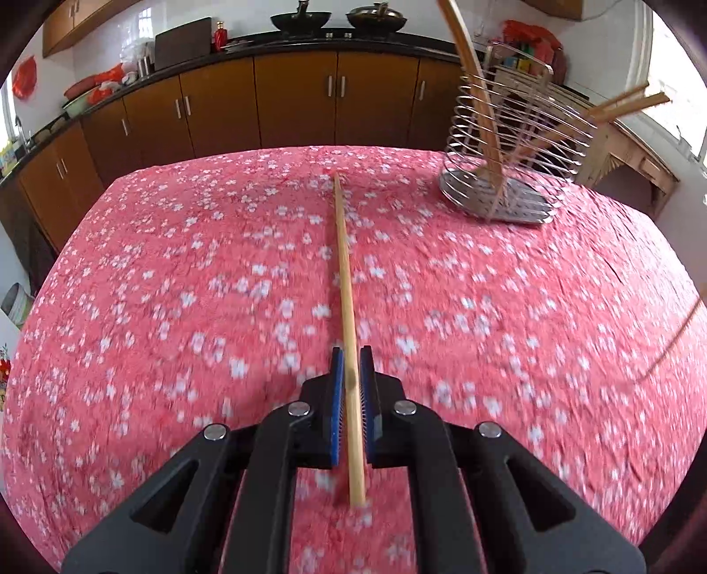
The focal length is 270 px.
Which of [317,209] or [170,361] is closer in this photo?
[170,361]

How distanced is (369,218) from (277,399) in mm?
154

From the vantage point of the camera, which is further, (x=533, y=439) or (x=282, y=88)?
(x=282, y=88)

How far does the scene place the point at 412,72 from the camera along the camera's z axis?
943 millimetres

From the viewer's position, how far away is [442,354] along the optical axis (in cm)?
14.5

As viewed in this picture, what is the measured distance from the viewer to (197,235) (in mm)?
195

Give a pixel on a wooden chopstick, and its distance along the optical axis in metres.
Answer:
(343, 264), 0.177 metres

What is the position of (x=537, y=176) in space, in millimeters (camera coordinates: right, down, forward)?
(283, -169, 323)

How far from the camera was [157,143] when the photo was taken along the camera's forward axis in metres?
1.015

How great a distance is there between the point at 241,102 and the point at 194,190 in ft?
3.650

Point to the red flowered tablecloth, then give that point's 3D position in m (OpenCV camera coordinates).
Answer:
(176, 274), at (-0.129, -0.009, 0.169)

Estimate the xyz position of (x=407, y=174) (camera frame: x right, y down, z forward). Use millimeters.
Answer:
(58, -119, 267)

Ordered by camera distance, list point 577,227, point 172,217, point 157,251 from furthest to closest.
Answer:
1. point 577,227
2. point 172,217
3. point 157,251

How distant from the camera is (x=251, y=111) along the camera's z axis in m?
1.023

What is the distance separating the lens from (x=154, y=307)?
150mm

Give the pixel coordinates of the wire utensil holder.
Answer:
[517, 146]

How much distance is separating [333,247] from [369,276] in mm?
36

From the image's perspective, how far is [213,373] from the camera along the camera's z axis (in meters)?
0.129

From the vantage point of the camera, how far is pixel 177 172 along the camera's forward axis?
26.4 cm

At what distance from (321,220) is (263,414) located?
15.0cm
